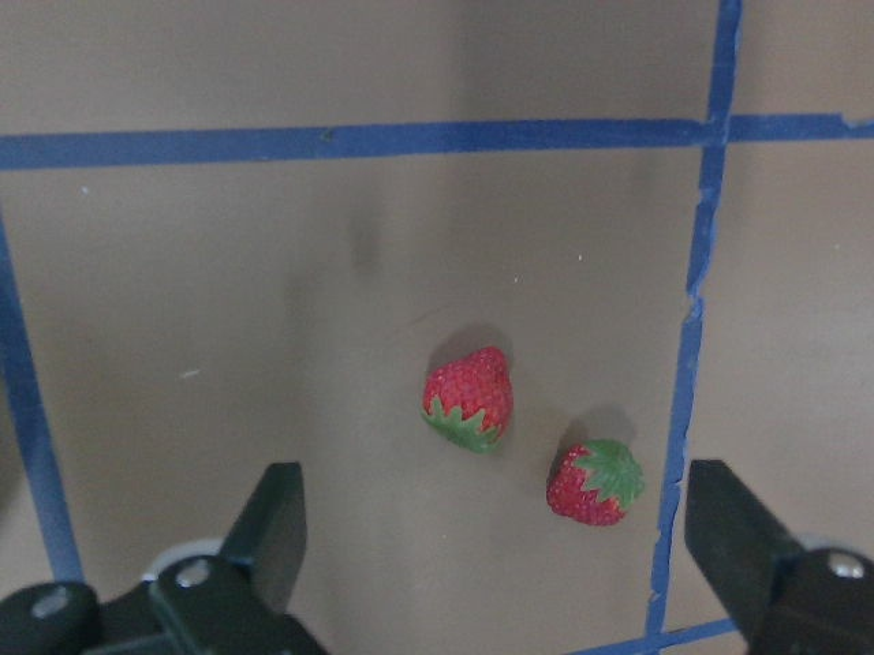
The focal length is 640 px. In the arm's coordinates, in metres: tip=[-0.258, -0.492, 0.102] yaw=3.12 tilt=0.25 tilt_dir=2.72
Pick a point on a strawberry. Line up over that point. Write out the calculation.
Strawberry: pixel (469, 392)
Where the gripper would land: (444, 386)
Offset right in the picture ~ 0.007 m
Offset up in the picture ~ -0.001 m
Picture right, in the arm's axes = (cos(yaw), sin(yaw)) = (cos(3.12), sin(3.12)) = (-1.000, 0.022)
Picture up, in the arm's axes = (-sin(yaw), cos(yaw)) = (-0.022, -1.000)
Move = offset right * picture right + offset up * picture up = 0.007 * (-1.000, 0.022) + (-0.001) * (-0.022, -1.000) = (-0.007, 0.001) m
Goal = tip + move = (-0.258, -0.492) + (-0.007, 0.001) = (-0.265, -0.491) m
Distance to move = sqrt((-0.007)**2 + 0.001**2) = 0.007 m
Lined up already (within 0.02 m)? 0.007 < 0.02, so yes
